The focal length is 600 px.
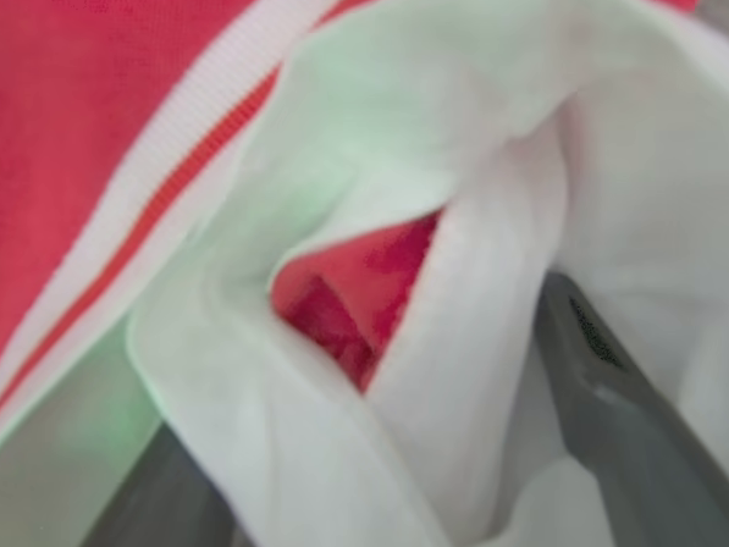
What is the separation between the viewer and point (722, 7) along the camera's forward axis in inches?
3.75

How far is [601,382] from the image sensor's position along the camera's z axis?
77 millimetres

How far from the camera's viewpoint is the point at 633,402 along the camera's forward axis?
0.07 metres

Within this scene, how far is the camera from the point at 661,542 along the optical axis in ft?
0.21

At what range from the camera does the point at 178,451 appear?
7.4 cm
